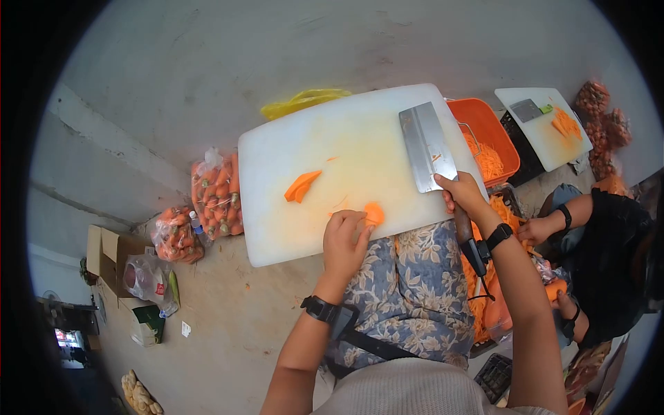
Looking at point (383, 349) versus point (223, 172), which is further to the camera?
point (223, 172)

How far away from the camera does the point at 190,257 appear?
791mm

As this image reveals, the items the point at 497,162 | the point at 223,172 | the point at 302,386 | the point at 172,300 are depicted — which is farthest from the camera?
the point at 172,300

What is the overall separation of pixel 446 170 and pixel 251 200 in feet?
1.426

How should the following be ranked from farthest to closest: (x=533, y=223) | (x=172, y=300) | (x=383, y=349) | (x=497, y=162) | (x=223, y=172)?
(x=172, y=300) > (x=223, y=172) > (x=497, y=162) > (x=533, y=223) > (x=383, y=349)

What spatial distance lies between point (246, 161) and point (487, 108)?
2.519 feet

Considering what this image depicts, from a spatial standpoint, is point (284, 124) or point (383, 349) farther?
point (284, 124)

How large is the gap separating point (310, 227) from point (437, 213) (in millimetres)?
269

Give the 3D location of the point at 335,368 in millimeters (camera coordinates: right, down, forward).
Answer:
(-34, 318, 375)

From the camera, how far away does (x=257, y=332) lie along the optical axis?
2.640 feet

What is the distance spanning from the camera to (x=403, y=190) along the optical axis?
1.407 feet

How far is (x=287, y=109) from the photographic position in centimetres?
64.7

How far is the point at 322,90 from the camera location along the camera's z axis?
0.621 metres

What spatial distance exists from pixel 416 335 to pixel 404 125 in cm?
44.8

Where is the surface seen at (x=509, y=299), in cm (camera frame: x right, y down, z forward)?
(25.2, 12.7, 25.2)

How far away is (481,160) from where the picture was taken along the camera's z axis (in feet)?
2.081

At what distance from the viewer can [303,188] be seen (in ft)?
1.424

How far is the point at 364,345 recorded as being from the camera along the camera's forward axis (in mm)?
369

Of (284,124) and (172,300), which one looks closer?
(284,124)

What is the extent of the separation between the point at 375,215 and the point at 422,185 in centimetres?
11.7

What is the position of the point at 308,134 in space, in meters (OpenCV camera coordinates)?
(-0.101, -0.202, 0.467)

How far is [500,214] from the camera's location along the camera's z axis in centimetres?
57.7

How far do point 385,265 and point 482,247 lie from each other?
201mm
